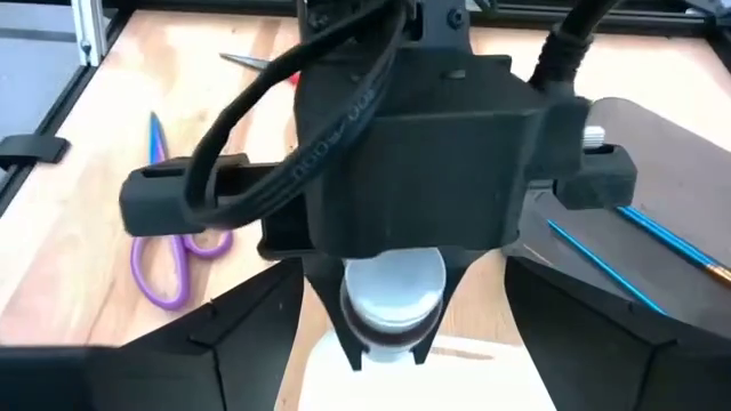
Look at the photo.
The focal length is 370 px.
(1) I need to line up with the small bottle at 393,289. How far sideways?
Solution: left by 0.1 inches
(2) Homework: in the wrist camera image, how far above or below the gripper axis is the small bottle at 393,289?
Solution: down by 0.2 inches
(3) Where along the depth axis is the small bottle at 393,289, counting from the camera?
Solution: approx. 4.3 inches
